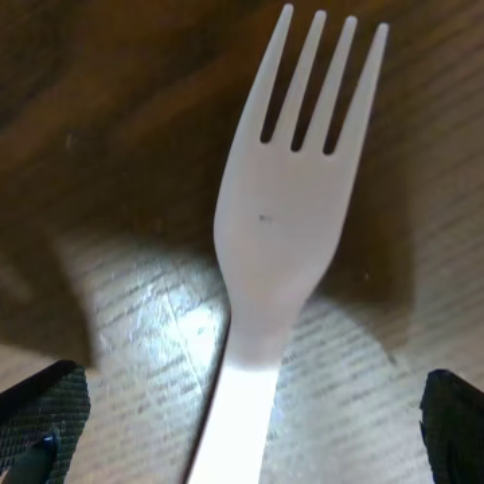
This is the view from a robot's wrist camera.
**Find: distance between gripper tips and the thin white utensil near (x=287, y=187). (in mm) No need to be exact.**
47

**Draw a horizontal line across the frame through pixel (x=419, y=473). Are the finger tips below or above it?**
above

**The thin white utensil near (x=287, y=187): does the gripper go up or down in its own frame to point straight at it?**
up

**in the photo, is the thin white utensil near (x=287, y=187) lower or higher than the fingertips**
higher

